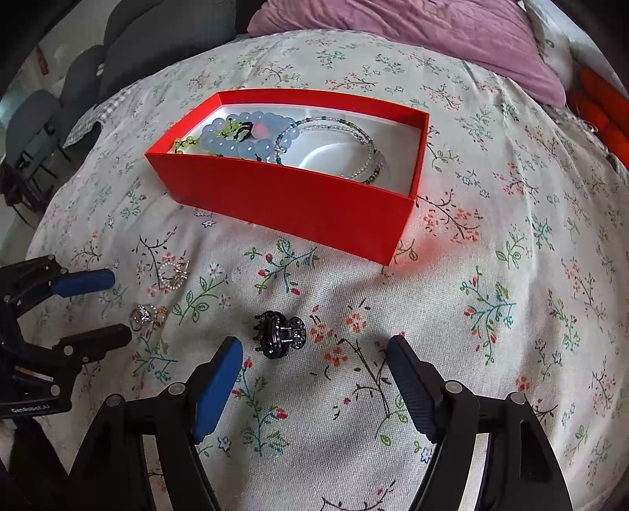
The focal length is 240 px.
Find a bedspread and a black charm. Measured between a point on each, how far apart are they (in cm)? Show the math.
Bedspread: pixel (503, 284), depth ~ 12.0 cm
Black charm: pixel (278, 332), depth ~ 10.9 cm
Offset across the image ~ 13.8 cm
Depth offset = 12.0 - 10.9 = 1.1 cm
Distance = sqrt(offset across the image**2 + depth offset**2) = sqrt(13.8**2 + 1.1**2) = 13.8 cm
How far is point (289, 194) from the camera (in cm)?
11.4
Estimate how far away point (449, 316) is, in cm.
11.7
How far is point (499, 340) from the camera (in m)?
0.109
